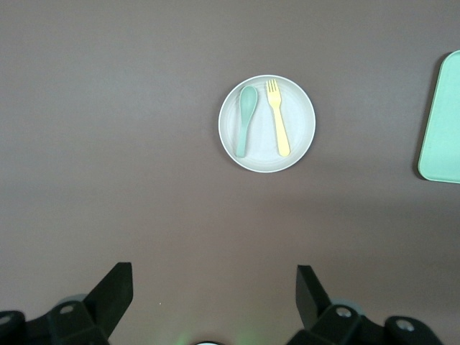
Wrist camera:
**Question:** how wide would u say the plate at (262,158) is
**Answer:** About 20.1 centimeters

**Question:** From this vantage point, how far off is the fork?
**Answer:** About 57.8 centimeters

